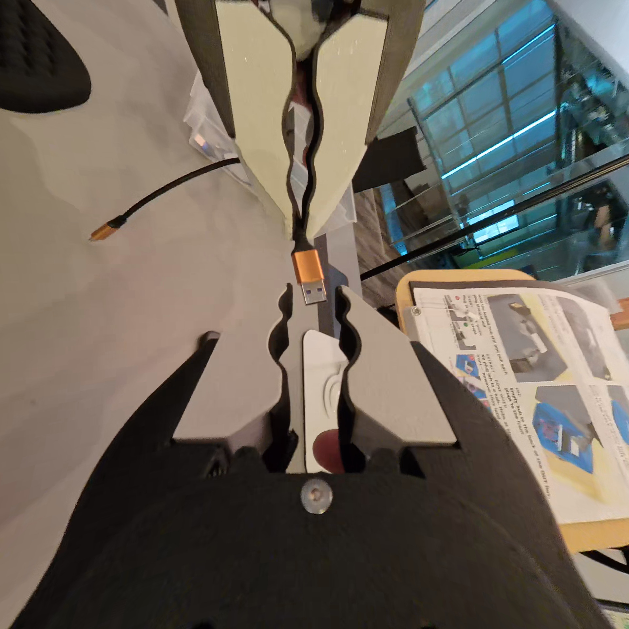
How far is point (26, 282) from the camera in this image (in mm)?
200

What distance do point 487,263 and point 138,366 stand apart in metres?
5.845

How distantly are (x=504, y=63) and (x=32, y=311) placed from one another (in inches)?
243.75

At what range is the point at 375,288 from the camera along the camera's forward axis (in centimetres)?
289.0

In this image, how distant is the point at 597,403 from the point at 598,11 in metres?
4.443

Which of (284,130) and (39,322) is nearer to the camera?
(284,130)

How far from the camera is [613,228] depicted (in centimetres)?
333.0

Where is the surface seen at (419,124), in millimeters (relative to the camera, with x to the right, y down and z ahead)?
(1822, -3300, 4595)

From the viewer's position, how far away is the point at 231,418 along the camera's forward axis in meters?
0.068

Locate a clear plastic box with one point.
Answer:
(210,136)

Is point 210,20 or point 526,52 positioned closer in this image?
point 210,20

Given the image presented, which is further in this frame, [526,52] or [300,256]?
[526,52]

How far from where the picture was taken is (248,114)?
11.1cm

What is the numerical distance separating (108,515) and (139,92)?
0.461 m

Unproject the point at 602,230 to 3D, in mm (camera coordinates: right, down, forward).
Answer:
(3783, -1109, 3469)

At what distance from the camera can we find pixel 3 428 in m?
0.170

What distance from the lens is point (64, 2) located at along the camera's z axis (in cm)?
29.1

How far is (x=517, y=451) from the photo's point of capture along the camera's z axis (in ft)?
0.200
